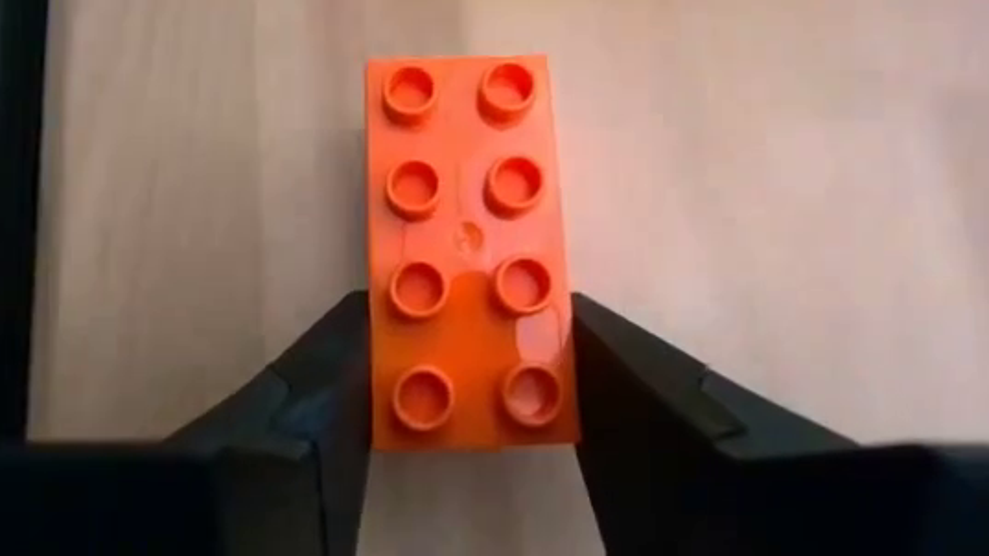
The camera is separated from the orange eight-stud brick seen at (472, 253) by 94 mm.
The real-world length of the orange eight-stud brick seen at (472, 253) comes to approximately 62 mm.
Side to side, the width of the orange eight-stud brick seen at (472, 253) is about 31 mm.
